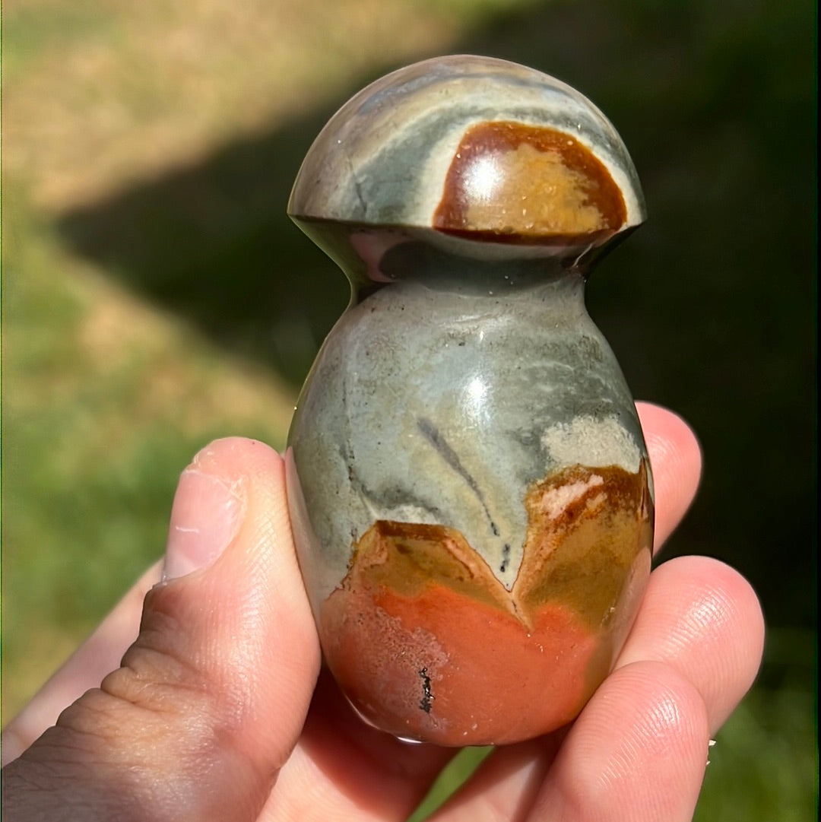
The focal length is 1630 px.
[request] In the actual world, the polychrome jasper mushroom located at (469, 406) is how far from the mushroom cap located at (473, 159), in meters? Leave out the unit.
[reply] 0.026
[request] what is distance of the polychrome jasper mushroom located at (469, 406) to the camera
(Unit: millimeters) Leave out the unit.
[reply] 175
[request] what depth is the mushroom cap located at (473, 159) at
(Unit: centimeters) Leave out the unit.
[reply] 17.2
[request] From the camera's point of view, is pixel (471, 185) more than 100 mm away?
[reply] yes
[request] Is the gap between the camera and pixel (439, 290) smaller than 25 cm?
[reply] yes
